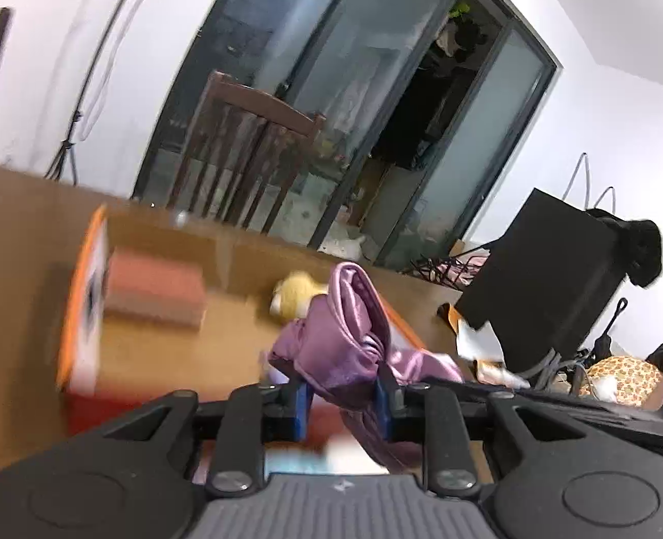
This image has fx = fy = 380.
1. For the point at [587, 61] and the point at [635, 348], whose distance to the camera is larger?
The point at [587, 61].
2. For the point at [93, 59] and the point at [646, 110], whose distance to the camera is larger?
The point at [646, 110].
3. For the point at [44, 204] and the point at [151, 70], whose distance to the camera is larger?
The point at [151, 70].
4. What's the camera's distance to the point at [385, 290]?
71 cm.
5. Give an estimate of the distance between the point at [151, 70] and the point at [385, 290].
151 cm.
